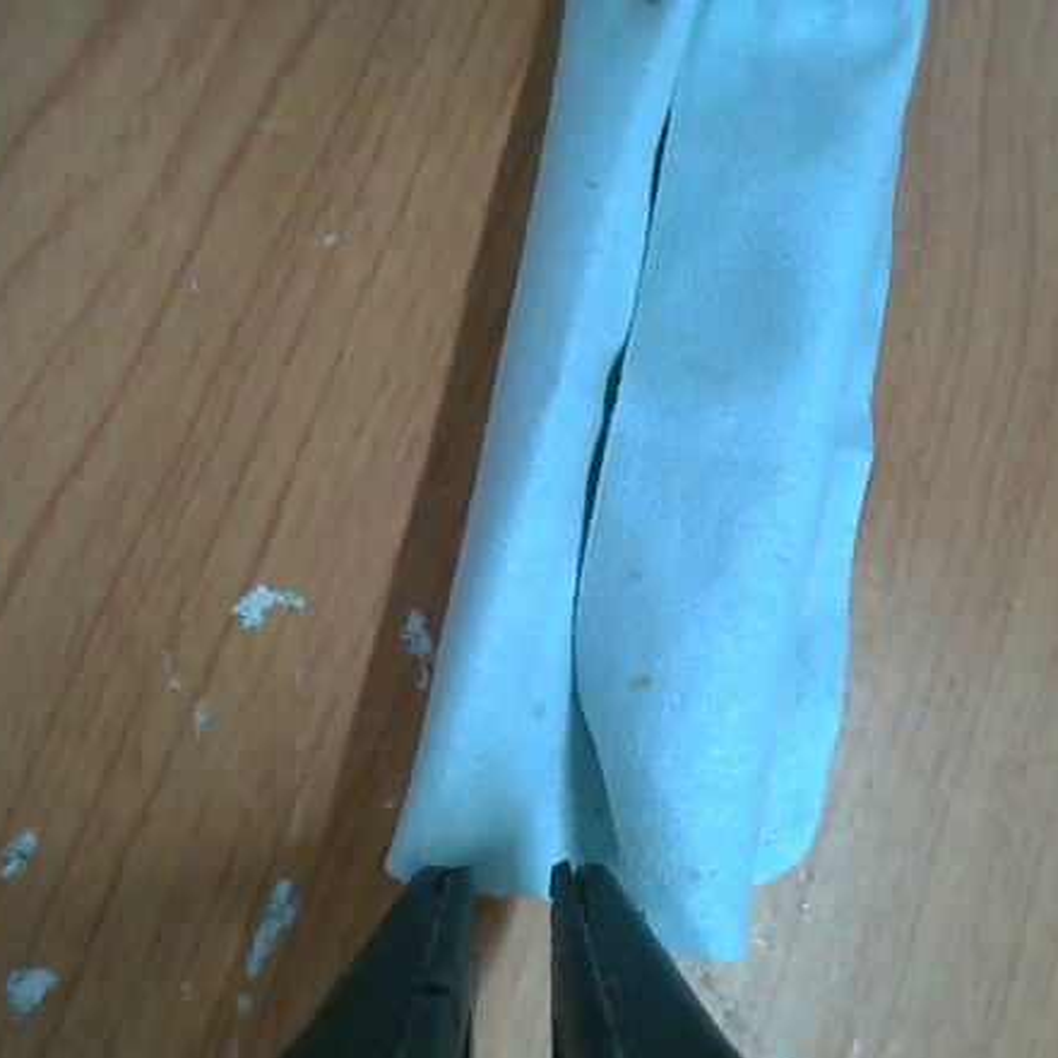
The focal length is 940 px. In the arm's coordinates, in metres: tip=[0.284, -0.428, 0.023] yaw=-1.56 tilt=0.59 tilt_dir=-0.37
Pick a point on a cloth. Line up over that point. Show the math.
Cloth: pixel (638, 703)
Going straight down, the gripper lands at: (505, 917)
Gap right in the picture ≈ 0.012 m
Gap up in the picture ≈ 0.023 m
Picture right, in the arm's axes = (cos(yaw), sin(yaw)) = (cos(-1.56), sin(-1.56)) = (0.011, -1.000)
Picture up, in the arm's axes = (-sin(yaw), cos(yaw)) = (1.000, 0.011)
Move = gap right * picture right + gap up * picture up = 0.012 * (0.011, -1.000) + 0.023 * (1.000, 0.011) = (0.023, -0.012) m
Target = tip + move = (0.284, -0.428) + (0.023, -0.012) = (0.307, -0.440) m
Distance to move = sqrt(0.023^2 + (-0.012)^2) = 0.026 m
Lined up before the move (within 0.02 m)? 0.026 >= 0.02, so no
